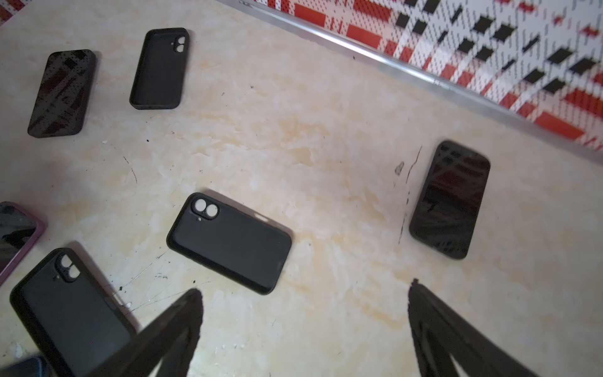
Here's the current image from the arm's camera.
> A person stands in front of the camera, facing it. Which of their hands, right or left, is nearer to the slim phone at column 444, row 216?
left
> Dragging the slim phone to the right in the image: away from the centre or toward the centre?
away from the centre
